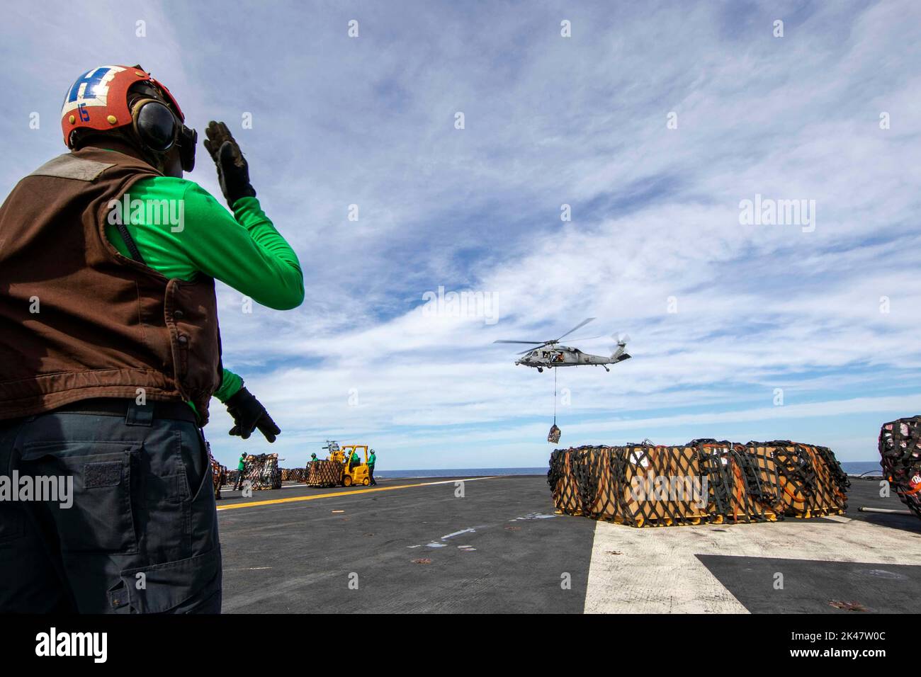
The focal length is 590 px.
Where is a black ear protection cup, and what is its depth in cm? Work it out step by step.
Position in the image: (163, 131)
Edges: (134, 104), (194, 158)
Apparent span = √((194 - 134)² + (158 - 104)²) = 81 px
Real span ≈ 16.3 cm
Depth = focal length · real span / apparent span = 590 · 16.3 / 81 = 118.7 cm
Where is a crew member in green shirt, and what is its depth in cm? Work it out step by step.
Position in the image: (214, 251)
Edges: (103, 138), (280, 431)
Apparent span = √((280 - 103)² + (431 - 138)²) = 342 px
Real span ≈ 63.3 cm
Depth = focal length · real span / apparent span = 590 · 63.3 / 342 = 109.2 cm
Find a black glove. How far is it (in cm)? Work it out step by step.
Position in the image: (229, 163)
Edges: (212, 120), (241, 196)
Apparent span = √((241 - 212)² + (196 - 120)²) = 81 px
Real span ≈ 17.6 cm
Depth = focal length · real span / apparent span = 590 · 17.6 / 81 = 128.2 cm
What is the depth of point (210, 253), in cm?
107.7
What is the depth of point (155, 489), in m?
1.008
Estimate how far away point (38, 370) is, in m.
1.021
